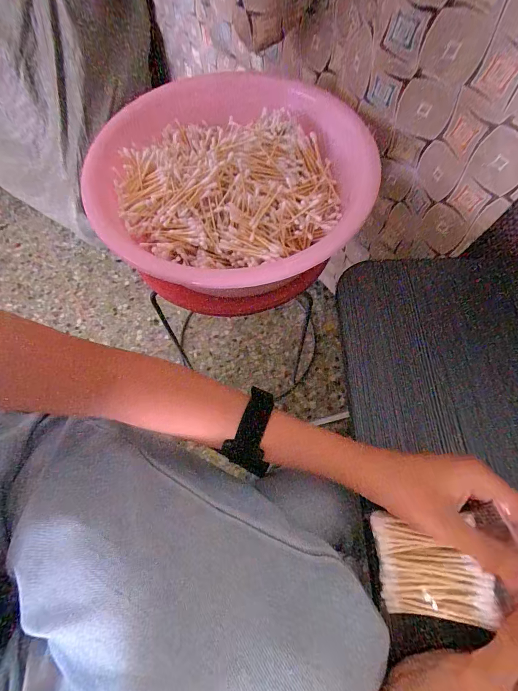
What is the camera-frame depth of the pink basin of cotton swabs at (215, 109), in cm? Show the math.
Opposite edges: (80, 184), (380, 184)
True size across the line of sight ≈ 39.8 cm
Size in pixels = 380 - 80 = 300 px
Focal length ≈ 330 px
Distance = focal length * true size / size in pixels = 330 * 39.8 / 300 = 43.8 cm
